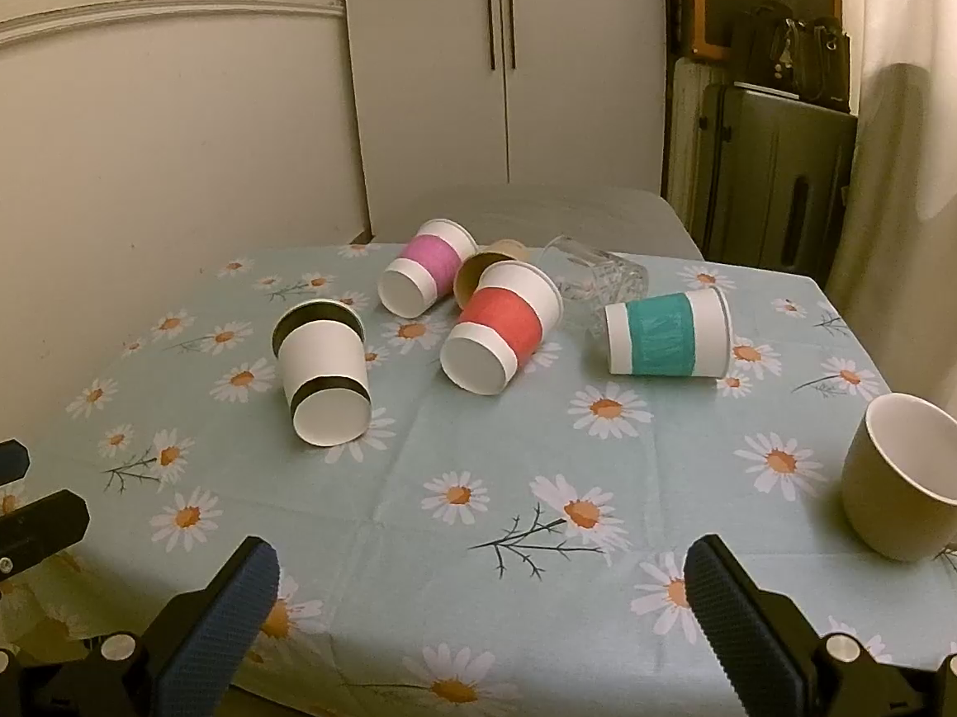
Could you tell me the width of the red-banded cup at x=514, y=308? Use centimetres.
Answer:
5.9
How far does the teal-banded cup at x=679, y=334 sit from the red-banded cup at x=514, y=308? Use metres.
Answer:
0.122
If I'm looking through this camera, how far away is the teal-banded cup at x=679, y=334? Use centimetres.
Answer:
34.2
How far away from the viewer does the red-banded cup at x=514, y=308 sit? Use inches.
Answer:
14.4
